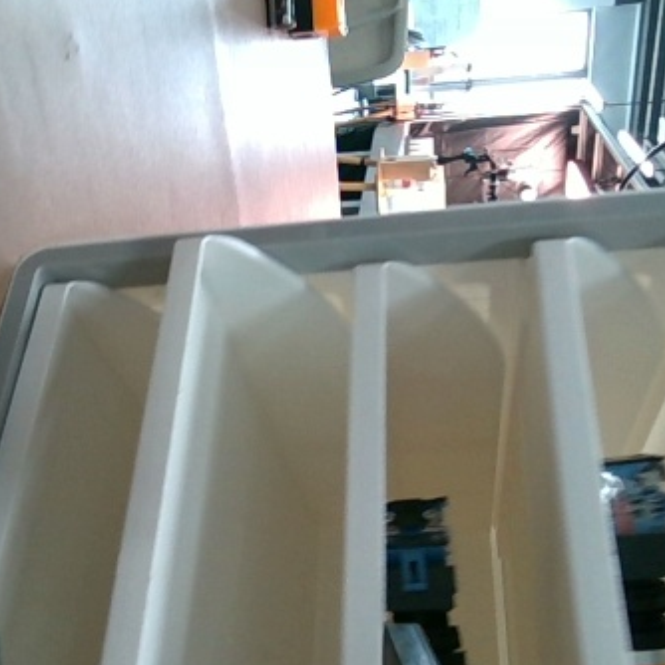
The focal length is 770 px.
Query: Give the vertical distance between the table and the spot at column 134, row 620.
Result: It's 89 mm up.
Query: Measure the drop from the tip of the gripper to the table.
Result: The drop is 126 mm.
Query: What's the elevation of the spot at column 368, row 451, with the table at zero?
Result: It's 155 mm up.
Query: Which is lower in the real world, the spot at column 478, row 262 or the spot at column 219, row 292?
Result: The spot at column 219, row 292 is lower.
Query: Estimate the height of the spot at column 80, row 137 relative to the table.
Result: It's 0 mm up.
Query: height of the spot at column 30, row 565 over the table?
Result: It's 30 mm up.
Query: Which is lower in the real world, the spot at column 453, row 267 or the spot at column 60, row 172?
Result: The spot at column 60, row 172 is lower.
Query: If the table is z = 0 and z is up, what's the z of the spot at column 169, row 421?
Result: It's 89 mm up.
